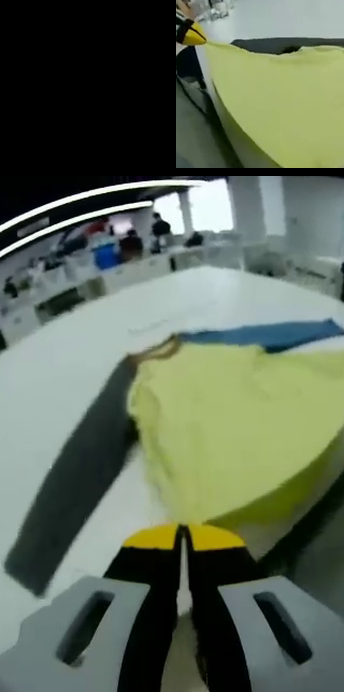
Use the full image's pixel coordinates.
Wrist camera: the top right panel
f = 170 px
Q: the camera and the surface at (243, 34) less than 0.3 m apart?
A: no
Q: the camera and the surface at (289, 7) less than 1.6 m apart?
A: yes
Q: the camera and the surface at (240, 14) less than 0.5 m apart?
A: no
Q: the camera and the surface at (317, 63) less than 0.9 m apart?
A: yes
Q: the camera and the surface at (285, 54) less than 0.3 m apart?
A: no
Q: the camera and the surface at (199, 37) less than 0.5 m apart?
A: yes
